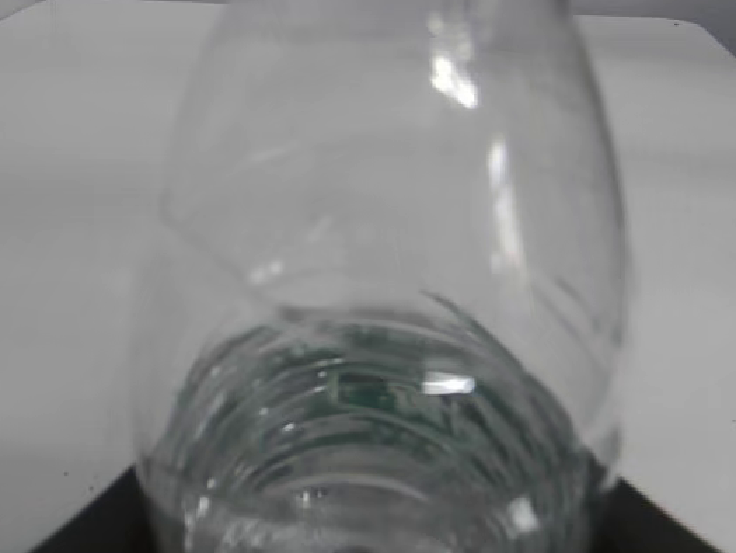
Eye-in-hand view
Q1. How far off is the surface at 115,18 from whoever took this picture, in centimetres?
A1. Roughly 58.3 centimetres.

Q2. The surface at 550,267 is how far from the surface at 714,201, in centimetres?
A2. approx 10.7 centimetres

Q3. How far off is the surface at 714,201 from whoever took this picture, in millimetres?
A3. The surface at 714,201 sits about 355 millimetres away.

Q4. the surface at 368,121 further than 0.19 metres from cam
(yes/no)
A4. Yes

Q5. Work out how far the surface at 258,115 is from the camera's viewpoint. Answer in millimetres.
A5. Close to 418 millimetres.

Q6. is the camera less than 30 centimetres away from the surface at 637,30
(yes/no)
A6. No

